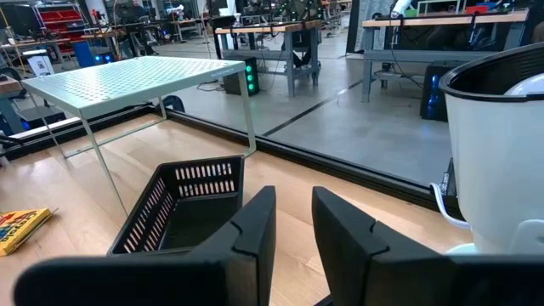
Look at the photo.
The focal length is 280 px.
Looking through the camera, point (388, 275) is about 5.3 cm away.
Seen from the camera, point (482, 200) lies at a depth of 15.9 cm.
In camera coordinates, point (494, 88) has a depth of 18.4 cm.
Looking through the camera, point (182, 214) is about 34.7 cm away.
The distance from the camera to point (20, 209) is 39.4 cm.
Point (487, 19) has a depth from the camera of 204.3 cm.
The range from the camera to point (142, 250) is 27.1 cm.
